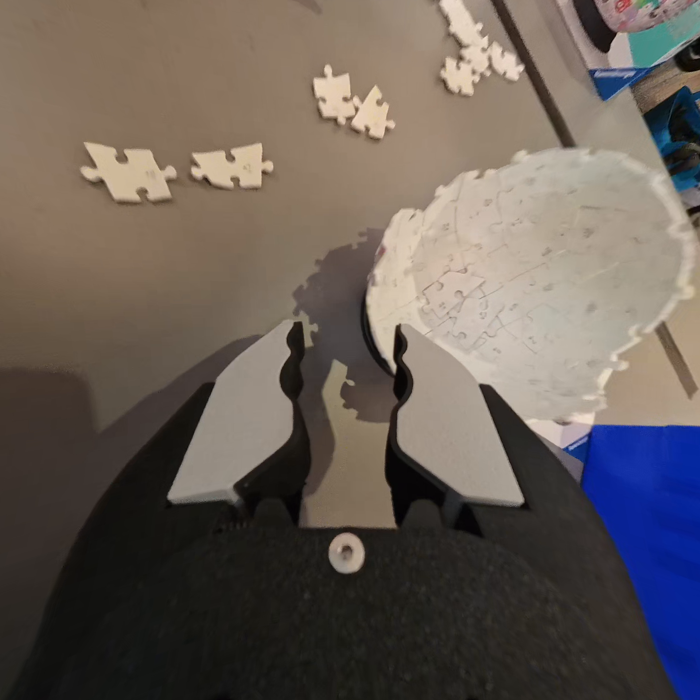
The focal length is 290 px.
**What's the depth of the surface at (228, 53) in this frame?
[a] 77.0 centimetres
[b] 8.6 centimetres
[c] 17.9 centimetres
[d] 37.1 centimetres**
[c]

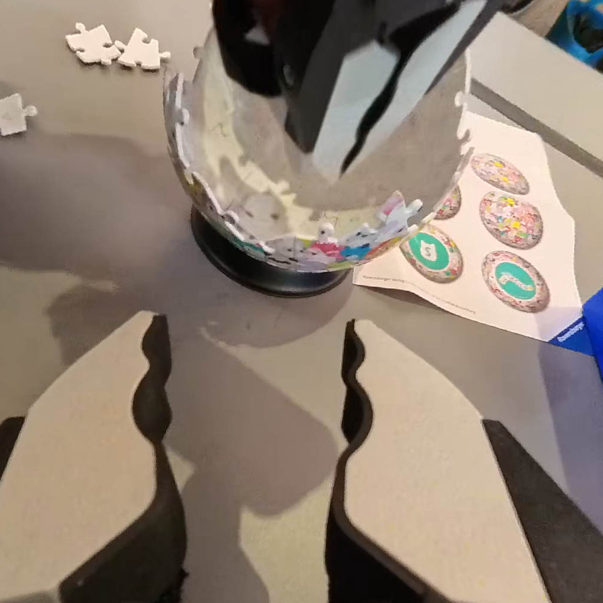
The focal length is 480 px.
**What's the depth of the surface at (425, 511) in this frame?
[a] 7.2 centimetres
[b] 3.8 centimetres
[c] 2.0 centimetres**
[a]

